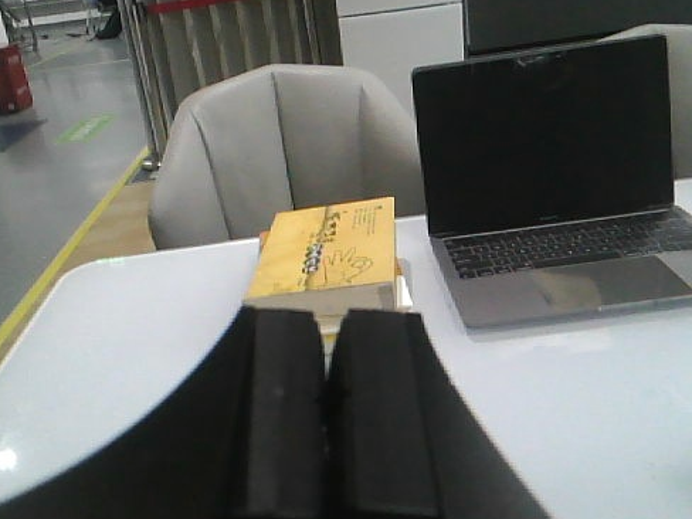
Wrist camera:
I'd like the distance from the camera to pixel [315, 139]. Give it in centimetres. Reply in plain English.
The depth is 118.9 cm.

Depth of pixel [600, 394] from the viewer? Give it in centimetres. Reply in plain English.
It's 57.6 cm away.

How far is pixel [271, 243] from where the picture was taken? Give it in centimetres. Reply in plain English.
Looks like 76.8 cm.

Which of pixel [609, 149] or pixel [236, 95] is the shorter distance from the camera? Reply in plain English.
It's pixel [609, 149].

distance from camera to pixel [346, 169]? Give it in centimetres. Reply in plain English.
About 119.0 cm.

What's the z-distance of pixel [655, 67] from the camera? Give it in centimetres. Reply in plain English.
Approximately 81.0 cm.

